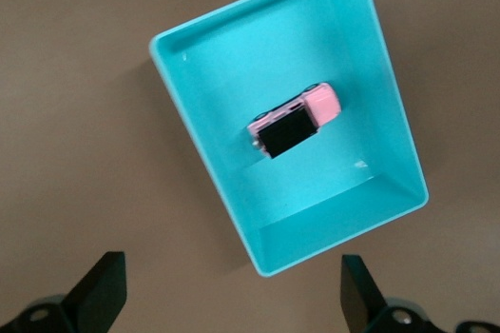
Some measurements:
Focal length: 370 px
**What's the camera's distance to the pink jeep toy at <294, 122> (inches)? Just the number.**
19.0

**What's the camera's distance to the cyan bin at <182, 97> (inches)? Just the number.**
16.5

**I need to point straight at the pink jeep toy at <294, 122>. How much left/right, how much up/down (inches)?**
right 2.3, up 1.1

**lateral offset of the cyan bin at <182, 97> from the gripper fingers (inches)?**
left 3.0

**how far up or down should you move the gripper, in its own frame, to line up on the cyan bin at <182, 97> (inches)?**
up 2.5

